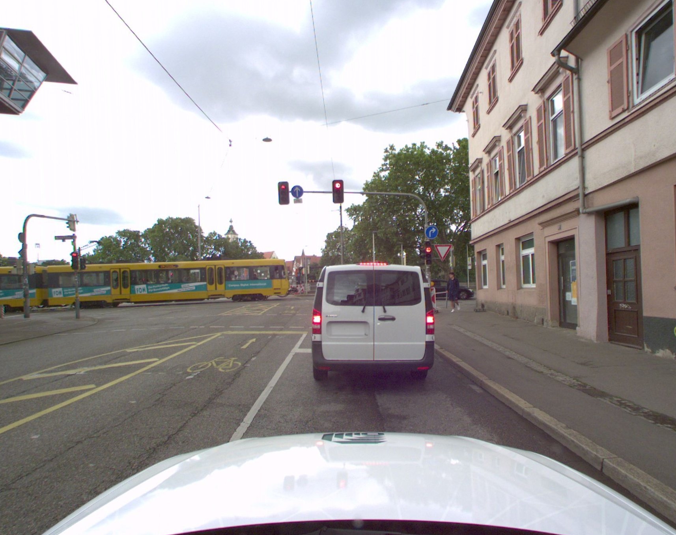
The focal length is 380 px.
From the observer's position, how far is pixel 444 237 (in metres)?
48.7

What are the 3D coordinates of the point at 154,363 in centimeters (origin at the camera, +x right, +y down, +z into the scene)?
(-366, 190, 763)

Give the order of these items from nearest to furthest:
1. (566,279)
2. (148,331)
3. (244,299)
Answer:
(566,279)
(148,331)
(244,299)

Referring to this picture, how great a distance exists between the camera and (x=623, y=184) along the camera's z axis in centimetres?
802

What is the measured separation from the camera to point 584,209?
29.7ft

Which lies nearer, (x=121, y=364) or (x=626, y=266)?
(x=121, y=364)

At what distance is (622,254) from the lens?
835 cm

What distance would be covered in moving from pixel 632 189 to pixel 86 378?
1088cm

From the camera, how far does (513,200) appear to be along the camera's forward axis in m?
13.9

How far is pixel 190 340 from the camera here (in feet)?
34.7

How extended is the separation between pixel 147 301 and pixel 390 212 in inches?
981

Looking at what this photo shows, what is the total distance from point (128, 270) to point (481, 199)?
87.3ft

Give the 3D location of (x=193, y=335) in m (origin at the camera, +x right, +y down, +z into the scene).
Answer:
(-4.37, 2.03, 11.61)

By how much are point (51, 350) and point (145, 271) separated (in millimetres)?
25066

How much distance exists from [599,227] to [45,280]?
35228 mm

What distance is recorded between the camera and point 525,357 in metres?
7.47

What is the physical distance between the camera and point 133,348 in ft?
30.9

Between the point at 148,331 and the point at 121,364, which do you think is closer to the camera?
the point at 121,364

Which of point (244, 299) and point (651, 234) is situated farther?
point (244, 299)

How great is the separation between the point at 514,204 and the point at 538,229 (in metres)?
2.24

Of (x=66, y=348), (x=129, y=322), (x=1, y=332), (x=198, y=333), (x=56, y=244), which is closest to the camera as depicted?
(x=66, y=348)

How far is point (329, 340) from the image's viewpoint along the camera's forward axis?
18.1 feet

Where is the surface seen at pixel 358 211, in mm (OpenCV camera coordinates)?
(2494, -6376, 45200)
